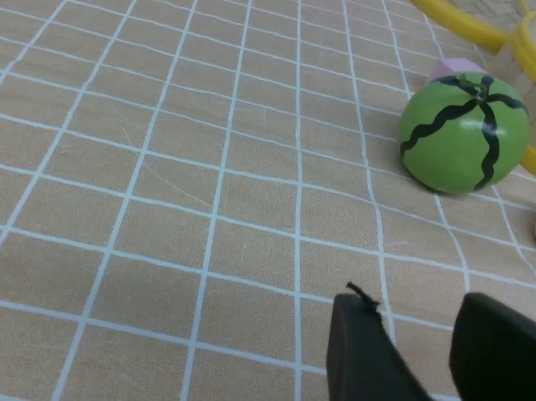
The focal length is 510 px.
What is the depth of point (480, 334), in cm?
10.1
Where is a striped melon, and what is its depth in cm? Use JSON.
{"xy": [466, 136], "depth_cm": 29.4}
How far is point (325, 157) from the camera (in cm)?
33.8
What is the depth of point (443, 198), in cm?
33.8
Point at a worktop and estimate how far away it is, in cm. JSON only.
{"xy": [76, 221], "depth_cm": 25.2}
